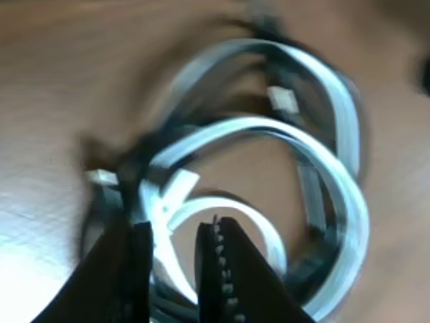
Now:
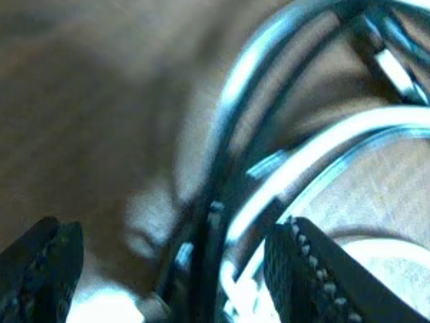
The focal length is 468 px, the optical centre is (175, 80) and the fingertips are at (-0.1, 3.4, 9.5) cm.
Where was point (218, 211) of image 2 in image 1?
[153, 144]
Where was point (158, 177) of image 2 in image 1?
[124, 115]
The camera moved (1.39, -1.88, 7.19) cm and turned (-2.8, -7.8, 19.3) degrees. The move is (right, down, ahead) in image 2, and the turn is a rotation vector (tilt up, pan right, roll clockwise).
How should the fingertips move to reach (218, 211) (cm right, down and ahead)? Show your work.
In image 1: (153, 144)
Lens distortion: small
Without the rotation = (153, 144) rotated by (2.8, 7.8, -19.3) degrees = (234, 115)
Parallax in y = 115 - 211 = -96 px
Pixels from centre = 115 - 80 = 35 px
Depth = (focal length · move down - pixels from centre · move ahead) / parallax = (468 · (-1.88) - 35 · 7.19) / (-96) = (-879.84 - 251.65) / (-96) = -1131.49 / (-96) = 11.8 cm
Right of the camera = (x - centre x) · depth / focal length = (218 - 175) · 11.8 / 468 = 1.1 cm
Down from the camera = (y - centre y) · depth / focal length = (211 - 80) · 11.8 / 468 = 3.3 cm
From the fingertips = (right, down, depth) - fingertips = (1.1, 3.3, 11.8) - (-0.1, 3.4, 9.5) = (1.2, -0.1, 2.3) cm
If I closed now, would that point be between the fingertips? no
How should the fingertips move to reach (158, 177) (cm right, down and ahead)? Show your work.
In image 1: (124, 115)
Lens distortion: small
Without the rotation = (124, 115) rotated by (2.8, 7.8, -19.3) degrees = (197, 97)
Parallax in y = 97 - 177 = -80 px
Pixels from centre = 97 - 80 = 17 px
Depth = (focal length · move down - pixels from centre · move ahead) / parallax = (468 · (-1.88) - 17 · 7.19) / (-80) = (-879.84 - 122.23) / (-80) = -1002.07 / (-80) = 12.5 cm
Right of the camera = (x - centre x) · depth / focal length = (158 - 175) · 12.5 / 468 = -0.5 cm
Down from the camera = (y - centre y) · depth / focal length = (177 - 80) · 12.5 / 468 = 2.6 cm
From the fingertips = (right, down, depth) - fingertips = (-0.5, 2.6, 12.5) - (-0.1, 3.4, 9.5) = (-0.4, -0.8, 3.0) cm
If I closed now, would that point be between the fingertips? no
